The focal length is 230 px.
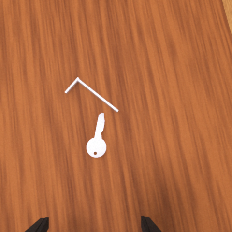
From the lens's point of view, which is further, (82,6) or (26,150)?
(82,6)

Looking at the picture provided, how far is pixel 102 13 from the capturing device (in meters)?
0.296

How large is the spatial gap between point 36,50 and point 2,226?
20.5 centimetres

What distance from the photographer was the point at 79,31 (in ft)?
0.953

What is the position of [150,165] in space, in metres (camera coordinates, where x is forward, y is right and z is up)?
(0.261, 0.040, -0.056)

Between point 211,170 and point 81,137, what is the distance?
0.502 feet

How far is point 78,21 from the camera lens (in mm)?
293

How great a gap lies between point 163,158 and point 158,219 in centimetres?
6.6

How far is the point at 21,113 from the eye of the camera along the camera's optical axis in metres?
0.270

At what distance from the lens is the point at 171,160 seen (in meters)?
0.262

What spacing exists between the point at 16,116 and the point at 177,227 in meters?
0.221

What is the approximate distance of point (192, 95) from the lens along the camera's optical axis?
0.276 metres

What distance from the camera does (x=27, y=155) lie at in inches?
10.29

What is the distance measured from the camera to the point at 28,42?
0.287 metres

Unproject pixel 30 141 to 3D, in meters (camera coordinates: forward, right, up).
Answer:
(0.264, -0.098, -0.030)
